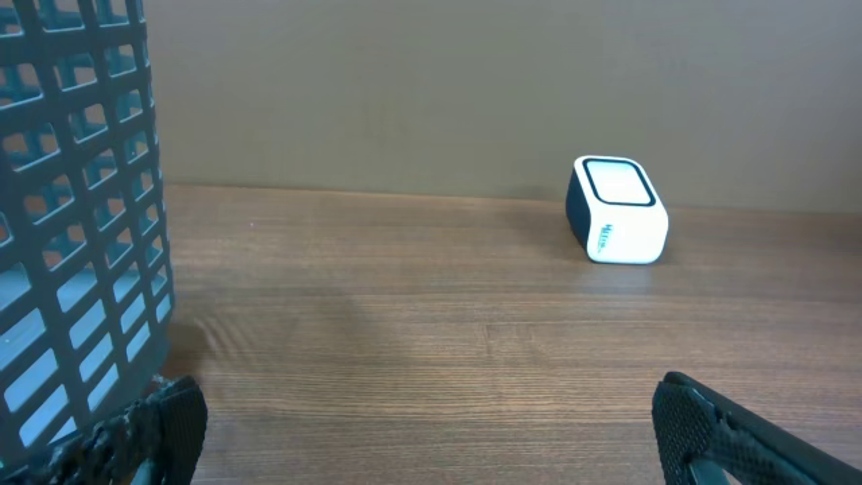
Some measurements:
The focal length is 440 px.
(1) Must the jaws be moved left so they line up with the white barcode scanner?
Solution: no
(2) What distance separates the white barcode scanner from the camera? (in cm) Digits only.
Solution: 47.3
